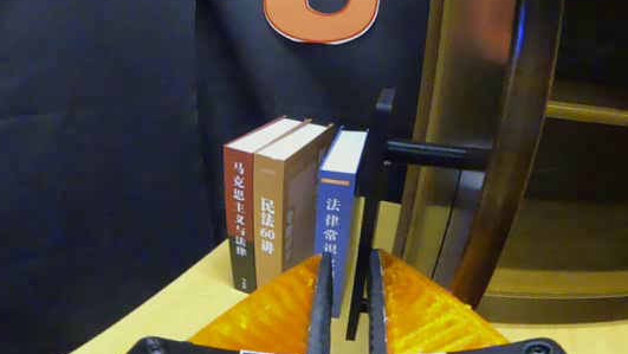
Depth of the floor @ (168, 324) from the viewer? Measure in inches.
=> 18.6in
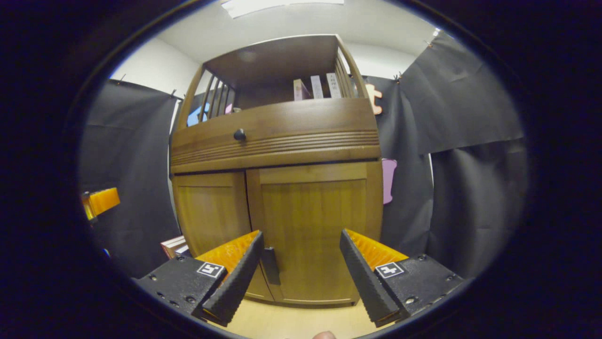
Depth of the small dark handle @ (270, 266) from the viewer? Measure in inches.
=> 11.3in
